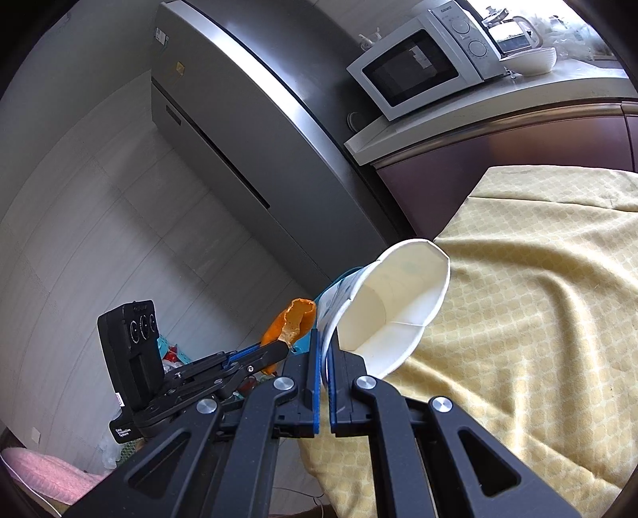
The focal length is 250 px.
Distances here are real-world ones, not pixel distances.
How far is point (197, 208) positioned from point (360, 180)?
3.335ft

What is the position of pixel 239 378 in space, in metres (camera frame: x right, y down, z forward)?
(-0.064, 0.080, 0.173)

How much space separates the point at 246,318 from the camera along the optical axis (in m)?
1.435

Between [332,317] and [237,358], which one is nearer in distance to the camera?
[332,317]

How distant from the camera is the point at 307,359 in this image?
10.0 cm

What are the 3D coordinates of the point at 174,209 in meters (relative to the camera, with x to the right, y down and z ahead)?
(-0.836, -0.382, 1.188)

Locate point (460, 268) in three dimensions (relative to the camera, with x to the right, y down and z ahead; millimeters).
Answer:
(140, -8, 219)

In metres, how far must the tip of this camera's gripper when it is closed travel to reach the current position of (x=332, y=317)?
0.024

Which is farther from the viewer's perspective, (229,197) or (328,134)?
(229,197)

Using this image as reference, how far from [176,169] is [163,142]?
223mm

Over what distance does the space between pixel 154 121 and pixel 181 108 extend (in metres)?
0.495

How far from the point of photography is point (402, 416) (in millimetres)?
61

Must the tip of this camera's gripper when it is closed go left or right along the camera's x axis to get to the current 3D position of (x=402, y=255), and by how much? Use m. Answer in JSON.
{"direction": "right", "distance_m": 0.051}

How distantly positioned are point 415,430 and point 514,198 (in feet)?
0.957

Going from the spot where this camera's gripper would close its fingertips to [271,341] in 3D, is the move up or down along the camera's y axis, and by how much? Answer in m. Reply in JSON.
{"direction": "down", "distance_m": 0.022}

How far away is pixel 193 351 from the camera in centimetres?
125.5

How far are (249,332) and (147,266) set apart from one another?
73.7cm

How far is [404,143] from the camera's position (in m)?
0.522

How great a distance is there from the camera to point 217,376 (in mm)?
168

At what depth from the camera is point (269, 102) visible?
1.793 ft

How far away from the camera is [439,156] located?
487 millimetres

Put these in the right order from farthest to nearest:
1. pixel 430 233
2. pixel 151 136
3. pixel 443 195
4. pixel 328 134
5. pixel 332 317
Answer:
pixel 151 136
pixel 430 233
pixel 328 134
pixel 443 195
pixel 332 317

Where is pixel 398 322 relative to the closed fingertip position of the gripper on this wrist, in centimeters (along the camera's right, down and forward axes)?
(5.3, -0.4, 3.4)

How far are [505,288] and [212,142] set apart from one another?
111.9 centimetres

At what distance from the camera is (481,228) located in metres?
0.231

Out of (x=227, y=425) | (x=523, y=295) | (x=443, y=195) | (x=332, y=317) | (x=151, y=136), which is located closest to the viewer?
(x=227, y=425)

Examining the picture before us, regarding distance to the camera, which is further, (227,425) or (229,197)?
(229,197)
